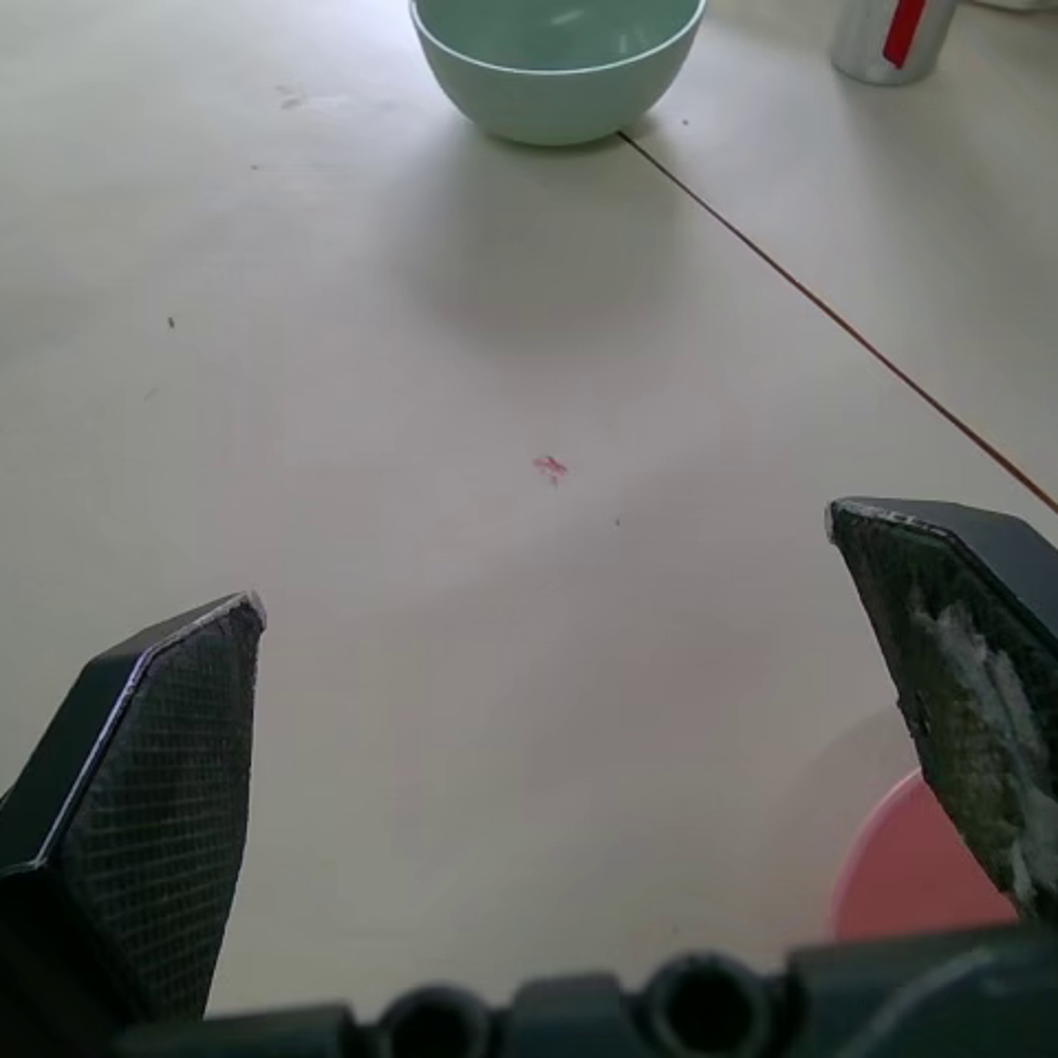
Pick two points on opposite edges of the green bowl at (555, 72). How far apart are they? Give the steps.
Physical span ≈ 10.8 cm
Edge pixels: (433, 72), (677, 72)
Span in the image = 677 − 433 = 244 px
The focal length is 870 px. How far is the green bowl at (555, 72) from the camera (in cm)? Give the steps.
Depth = focal length × physical span / span in the image = 870 × 10.8 / 244 = 38.5 cm
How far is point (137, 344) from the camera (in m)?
0.352
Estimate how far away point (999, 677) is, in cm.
7.0
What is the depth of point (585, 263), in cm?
35.7
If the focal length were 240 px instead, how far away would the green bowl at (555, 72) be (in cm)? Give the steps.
Depth = focal length × physical span / span in the image = 240 × 10.8 / 244 = 10.6 cm
